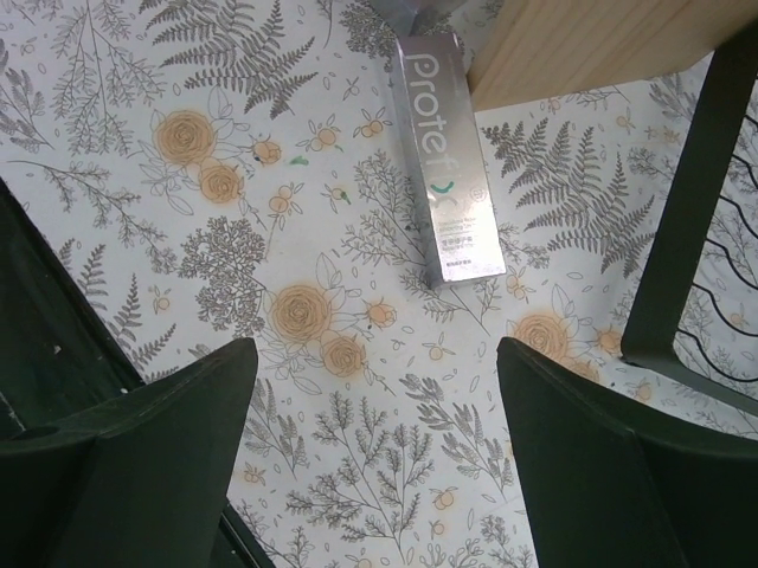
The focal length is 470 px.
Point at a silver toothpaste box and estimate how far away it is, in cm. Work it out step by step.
Pixel: (432, 103)
Edges: (420, 36), (467, 279)
Size in the image = sqrt((467 - 420)**2 + (279 - 36)**2) = 248 px
Real size ~ 16.7 cm
Depth = focal length * real size / size in the image = 470 * 16.7 / 248 = 31.6 cm
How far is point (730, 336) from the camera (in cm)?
35.2
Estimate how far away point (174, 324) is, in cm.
30.8
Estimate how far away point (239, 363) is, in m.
0.131
